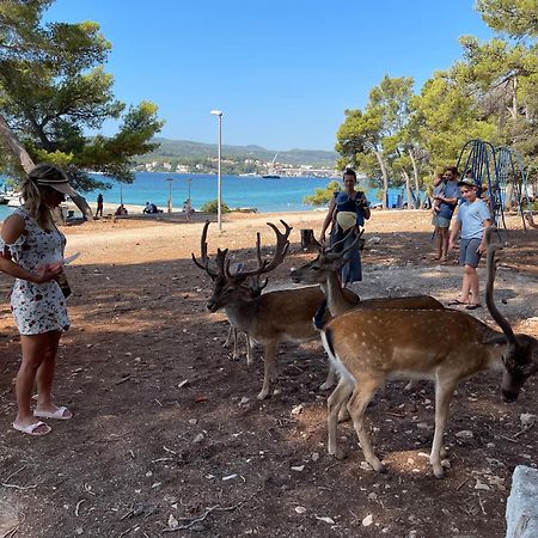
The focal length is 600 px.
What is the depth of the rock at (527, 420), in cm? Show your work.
Endpoints: (519, 419), (536, 419)
Actual span: about 13.5 cm
Span in pixels = 536 - 519 = 17 px
Distance = focal length * actual span / span in pixels = 600 * 13.5 / 17 = 476.5 cm
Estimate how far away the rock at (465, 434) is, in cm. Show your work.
Endpoints: (455, 434), (473, 434)
Actual span: about 14.2 cm
Span in pixels = 473 - 455 = 18 px
Distance = focal length * actual span / span in pixels = 600 * 14.2 / 18 = 473.3 cm
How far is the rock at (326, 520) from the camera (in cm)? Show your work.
Endpoints: (315, 516), (334, 522)
Actual span: about 12.1 cm
Span in pixels = sqrt((334 - 315)^2 + (522 - 516)^2) = 20 px
Distance = focal length * actual span / span in pixels = 600 * 12.1 / 20 = 363.0 cm
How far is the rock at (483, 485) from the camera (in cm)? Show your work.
Endpoints: (474, 487), (489, 487)
Actual span: about 10.1 cm
Span in pixels = 489 - 474 = 15 px
Distance = focal length * actual span / span in pixels = 600 * 10.1 / 15 = 404.0 cm
